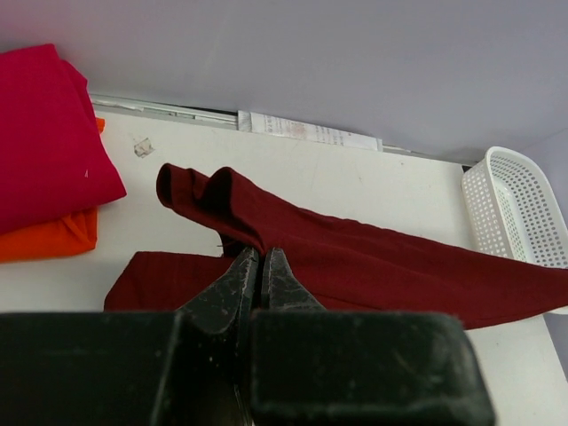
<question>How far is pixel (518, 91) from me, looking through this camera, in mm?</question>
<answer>The depth is 638 mm.</answer>
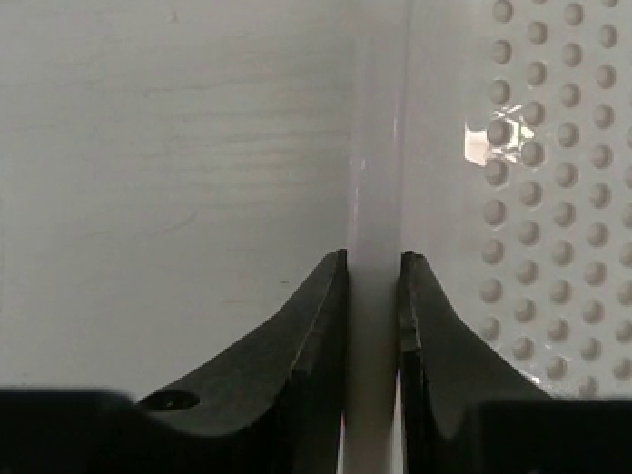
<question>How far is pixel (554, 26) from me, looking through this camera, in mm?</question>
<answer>The depth is 198 mm.</answer>
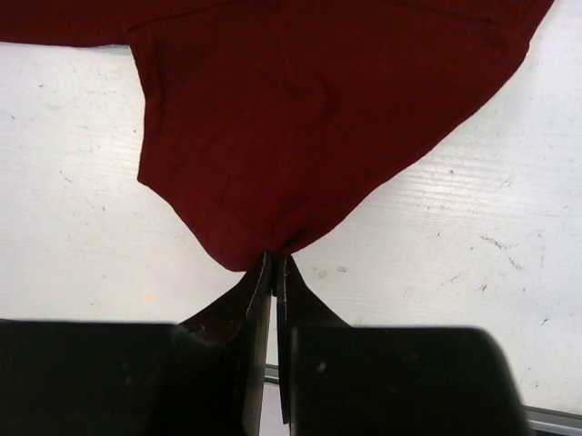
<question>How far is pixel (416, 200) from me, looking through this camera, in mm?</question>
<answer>The depth is 233 mm.</answer>
